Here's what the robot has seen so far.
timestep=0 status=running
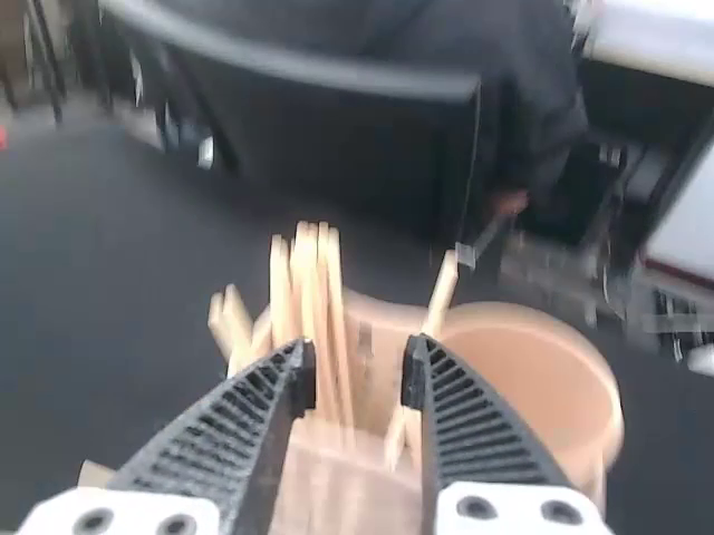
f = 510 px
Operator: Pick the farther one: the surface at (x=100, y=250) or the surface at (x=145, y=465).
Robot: the surface at (x=100, y=250)
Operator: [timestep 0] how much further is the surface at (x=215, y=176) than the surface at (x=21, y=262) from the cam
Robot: 10.2cm
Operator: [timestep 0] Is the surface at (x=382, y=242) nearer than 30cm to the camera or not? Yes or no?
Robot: no
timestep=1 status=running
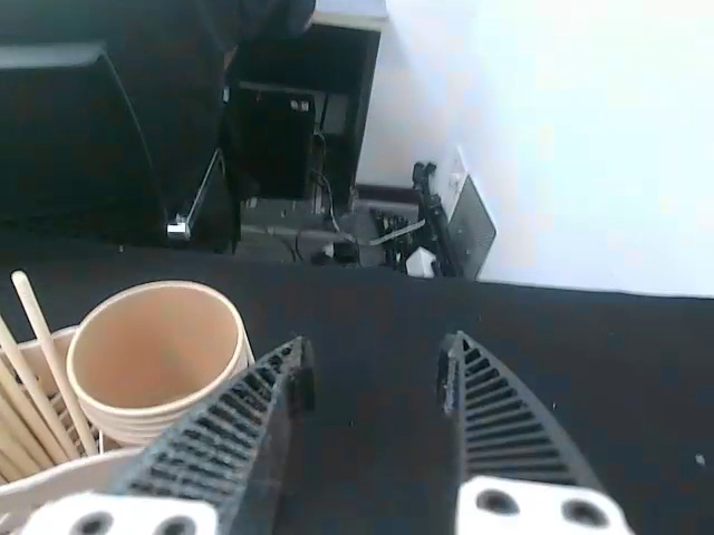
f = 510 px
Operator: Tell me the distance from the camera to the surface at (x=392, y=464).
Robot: 37.1cm
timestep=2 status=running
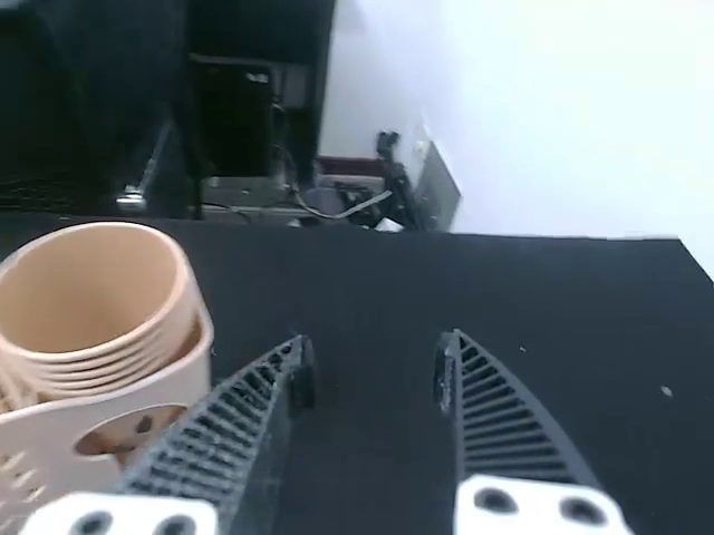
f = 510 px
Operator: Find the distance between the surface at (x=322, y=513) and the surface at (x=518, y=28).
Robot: 90.4cm
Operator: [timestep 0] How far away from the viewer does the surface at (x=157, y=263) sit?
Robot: 44.3cm
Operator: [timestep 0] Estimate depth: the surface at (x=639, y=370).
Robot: 39.6cm
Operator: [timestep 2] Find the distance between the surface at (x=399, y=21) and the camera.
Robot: 140.4cm
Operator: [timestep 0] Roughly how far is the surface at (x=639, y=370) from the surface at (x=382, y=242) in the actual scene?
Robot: 23.8cm
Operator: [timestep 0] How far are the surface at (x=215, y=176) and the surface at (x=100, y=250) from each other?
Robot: 14.1cm
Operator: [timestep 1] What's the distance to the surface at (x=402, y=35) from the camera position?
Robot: 151.7cm
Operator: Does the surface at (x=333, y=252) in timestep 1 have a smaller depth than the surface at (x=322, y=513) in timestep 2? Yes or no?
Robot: no
